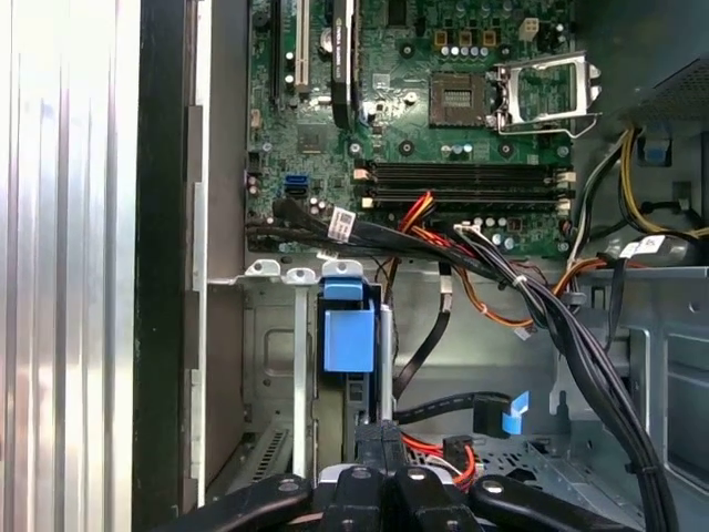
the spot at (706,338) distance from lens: 20.2 centimetres
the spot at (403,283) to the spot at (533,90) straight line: 17.5 centimetres
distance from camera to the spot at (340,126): 30.6 centimetres
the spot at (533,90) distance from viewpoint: 32.8 centimetres
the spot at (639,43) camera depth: 26.3 centimetres
